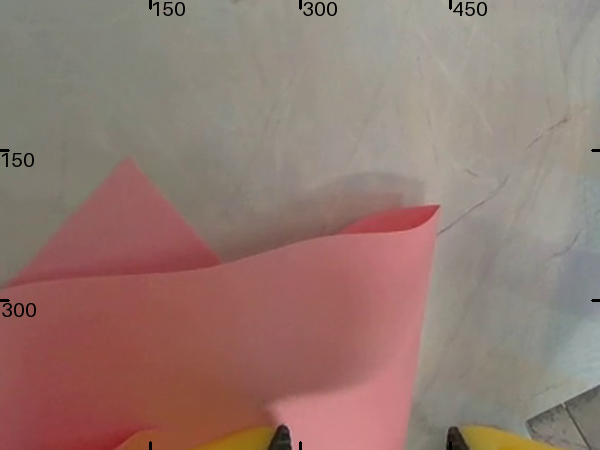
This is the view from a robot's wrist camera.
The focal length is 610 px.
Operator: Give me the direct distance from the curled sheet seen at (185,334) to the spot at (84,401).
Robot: Just about 1.4 centimetres.
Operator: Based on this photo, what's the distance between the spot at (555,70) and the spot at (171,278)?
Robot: Close to 11.5 centimetres.
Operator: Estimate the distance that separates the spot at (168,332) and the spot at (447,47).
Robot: It comes to 6.9 centimetres.
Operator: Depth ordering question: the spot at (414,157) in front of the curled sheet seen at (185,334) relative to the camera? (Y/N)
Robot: N.
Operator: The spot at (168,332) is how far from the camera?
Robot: 7.7 centimetres, roughly.
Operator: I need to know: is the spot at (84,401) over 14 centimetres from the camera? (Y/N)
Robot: N.
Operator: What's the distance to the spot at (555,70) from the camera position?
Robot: I'd say 14.6 centimetres.
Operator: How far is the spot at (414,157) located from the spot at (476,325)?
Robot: The distance is about 6.3 centimetres.
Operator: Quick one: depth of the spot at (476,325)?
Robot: About 15.3 centimetres from the camera.
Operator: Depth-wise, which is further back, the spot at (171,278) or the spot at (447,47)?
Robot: The spot at (447,47) lies farther out.
